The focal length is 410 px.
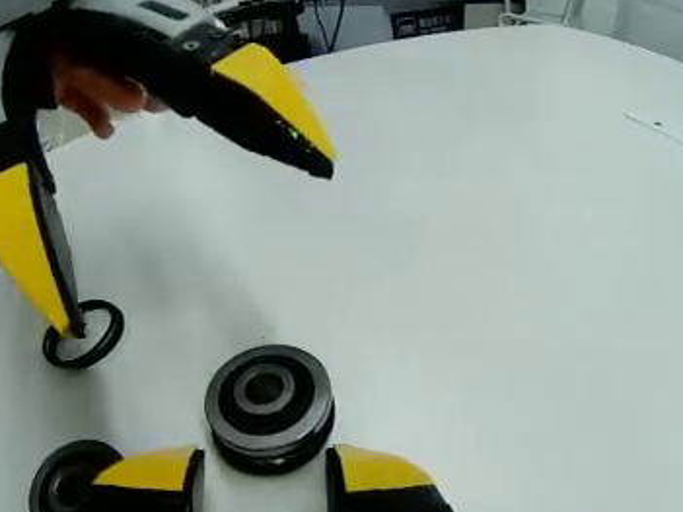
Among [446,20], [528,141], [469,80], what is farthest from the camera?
[446,20]

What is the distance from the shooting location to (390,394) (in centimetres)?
14.0

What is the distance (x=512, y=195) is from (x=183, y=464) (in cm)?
22.2

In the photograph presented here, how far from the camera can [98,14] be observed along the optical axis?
0.379ft

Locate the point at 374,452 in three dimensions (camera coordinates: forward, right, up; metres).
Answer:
(0.098, 0.011, -0.050)

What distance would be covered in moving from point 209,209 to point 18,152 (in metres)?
0.17

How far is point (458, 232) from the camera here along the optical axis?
211mm

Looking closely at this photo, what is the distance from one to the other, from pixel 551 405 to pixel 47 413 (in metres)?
0.20

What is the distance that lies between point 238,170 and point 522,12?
8.168ft

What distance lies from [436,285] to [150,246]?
165 millimetres

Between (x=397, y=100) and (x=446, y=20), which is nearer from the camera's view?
(x=397, y=100)

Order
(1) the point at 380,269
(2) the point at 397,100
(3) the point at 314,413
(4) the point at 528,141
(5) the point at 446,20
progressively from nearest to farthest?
(3) the point at 314,413 < (1) the point at 380,269 < (4) the point at 528,141 < (2) the point at 397,100 < (5) the point at 446,20

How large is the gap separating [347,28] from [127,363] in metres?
2.29

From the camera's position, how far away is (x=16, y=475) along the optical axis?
0.356ft

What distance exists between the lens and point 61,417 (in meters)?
0.13

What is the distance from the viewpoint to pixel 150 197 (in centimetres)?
28.3

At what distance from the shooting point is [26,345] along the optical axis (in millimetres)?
168

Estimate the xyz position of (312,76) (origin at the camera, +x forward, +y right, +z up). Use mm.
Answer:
(506, -30, 235)

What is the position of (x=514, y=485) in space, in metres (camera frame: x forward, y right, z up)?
(0.107, 0.058, -0.070)

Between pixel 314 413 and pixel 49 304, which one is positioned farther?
pixel 314 413

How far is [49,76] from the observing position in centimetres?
13.4

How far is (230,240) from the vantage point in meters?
0.22

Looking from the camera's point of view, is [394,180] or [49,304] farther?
[394,180]
